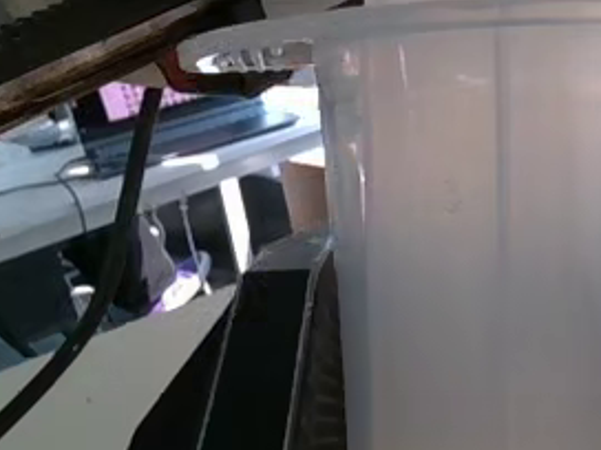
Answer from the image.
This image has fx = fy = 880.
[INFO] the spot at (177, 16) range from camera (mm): 123
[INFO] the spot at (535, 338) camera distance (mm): 76
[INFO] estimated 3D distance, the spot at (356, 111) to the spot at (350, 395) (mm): 28
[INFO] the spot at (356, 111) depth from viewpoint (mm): 80
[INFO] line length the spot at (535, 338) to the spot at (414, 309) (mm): 11
